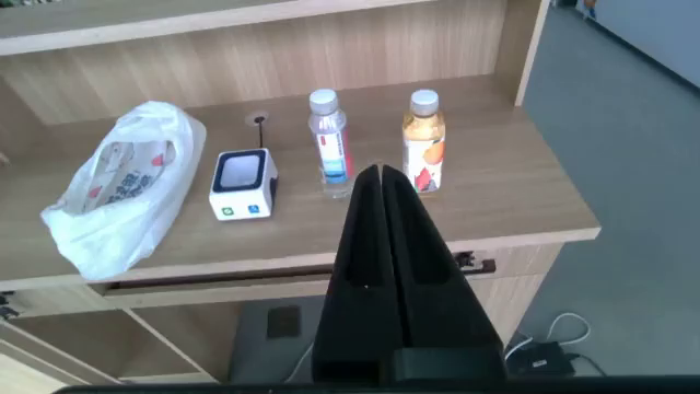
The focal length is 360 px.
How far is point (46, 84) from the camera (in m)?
0.833
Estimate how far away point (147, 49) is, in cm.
78.7
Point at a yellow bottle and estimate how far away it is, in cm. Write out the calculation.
Pixel: (424, 142)
Endpoints: (403, 140), (444, 140)
Apparent size = 444 - 403 = 41 px
True size ≈ 6.4 cm
Distance = focal length · true size / apparent size = 360 · 6.4 / 41 = 56.2 cm
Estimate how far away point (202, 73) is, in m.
0.832
